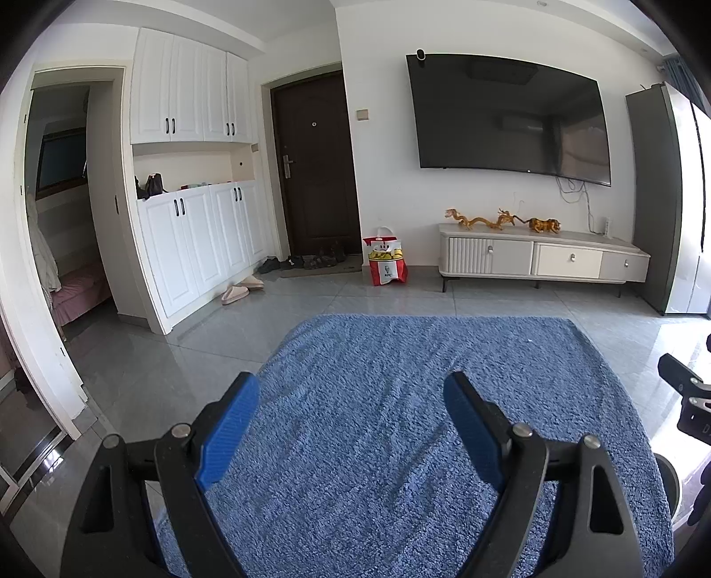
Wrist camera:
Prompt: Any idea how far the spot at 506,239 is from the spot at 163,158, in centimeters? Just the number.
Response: 255.6

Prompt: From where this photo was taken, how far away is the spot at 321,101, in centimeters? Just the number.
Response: 215.8

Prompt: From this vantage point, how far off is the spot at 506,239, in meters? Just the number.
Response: 1.465

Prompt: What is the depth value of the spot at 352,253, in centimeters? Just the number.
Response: 268.5

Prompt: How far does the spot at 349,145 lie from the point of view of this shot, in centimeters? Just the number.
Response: 229.7

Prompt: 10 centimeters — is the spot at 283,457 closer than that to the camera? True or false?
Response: false

